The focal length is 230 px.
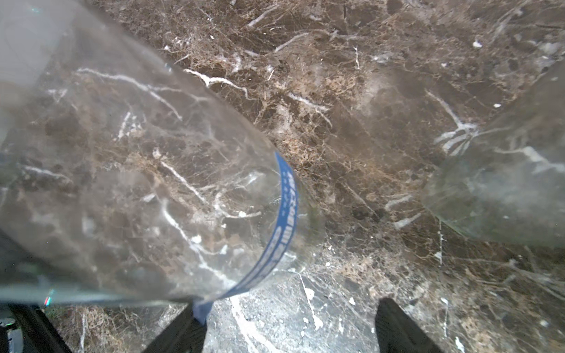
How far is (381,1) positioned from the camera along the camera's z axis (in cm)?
24.0

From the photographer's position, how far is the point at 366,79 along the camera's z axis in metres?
0.228

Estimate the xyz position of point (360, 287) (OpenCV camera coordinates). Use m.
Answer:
(0.066, 0.088, 0.195)

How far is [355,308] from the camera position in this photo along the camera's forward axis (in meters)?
0.193

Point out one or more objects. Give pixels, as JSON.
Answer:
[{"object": "bottle", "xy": [132, 188]}, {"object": "thin blue label", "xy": [286, 220]}]

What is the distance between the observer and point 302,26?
0.263 m

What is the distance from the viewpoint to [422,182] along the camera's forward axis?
7.70 inches

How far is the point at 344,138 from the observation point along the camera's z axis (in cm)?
22.4

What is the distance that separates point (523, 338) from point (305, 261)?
0.162 m

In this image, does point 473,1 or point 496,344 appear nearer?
point 496,344

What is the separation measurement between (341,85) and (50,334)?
0.429 m

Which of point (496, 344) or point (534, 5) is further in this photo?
point (534, 5)

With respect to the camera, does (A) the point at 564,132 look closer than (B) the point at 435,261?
Yes

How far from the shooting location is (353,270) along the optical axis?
0.199 meters

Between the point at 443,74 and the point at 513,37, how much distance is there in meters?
0.061

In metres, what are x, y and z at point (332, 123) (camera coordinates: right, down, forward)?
(0.051, -0.049, 0.230)

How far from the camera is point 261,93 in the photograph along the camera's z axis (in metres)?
0.262

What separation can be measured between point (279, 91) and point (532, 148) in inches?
8.41
